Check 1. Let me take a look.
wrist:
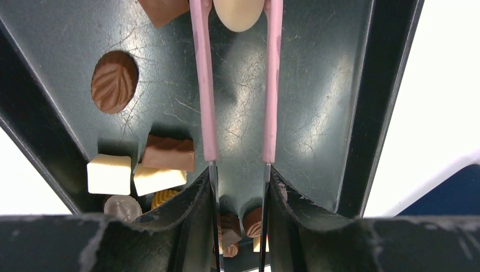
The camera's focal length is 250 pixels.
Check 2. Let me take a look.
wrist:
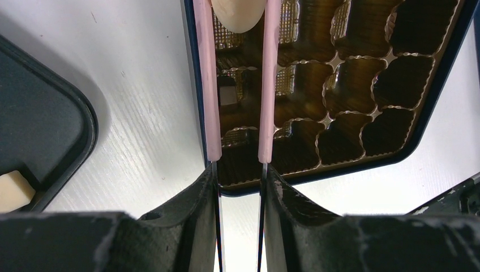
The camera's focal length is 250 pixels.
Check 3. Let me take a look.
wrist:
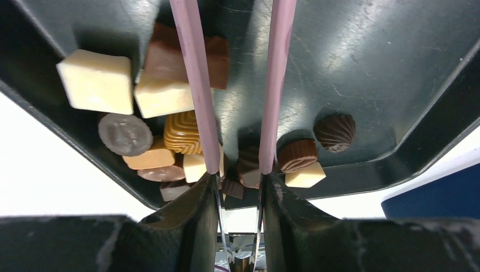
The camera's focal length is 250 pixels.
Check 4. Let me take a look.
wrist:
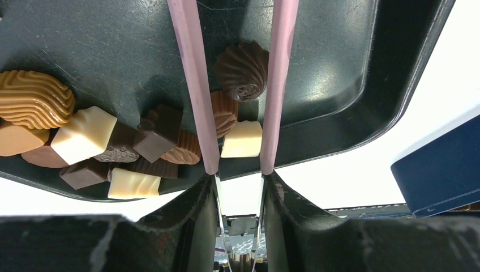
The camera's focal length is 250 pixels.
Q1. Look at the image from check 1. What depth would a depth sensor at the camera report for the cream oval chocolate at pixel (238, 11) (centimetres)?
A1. 12.3 cm

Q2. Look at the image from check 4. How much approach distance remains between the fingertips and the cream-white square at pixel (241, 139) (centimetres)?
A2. 1.8 cm

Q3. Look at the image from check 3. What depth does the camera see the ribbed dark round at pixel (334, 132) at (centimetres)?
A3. 16.8 cm

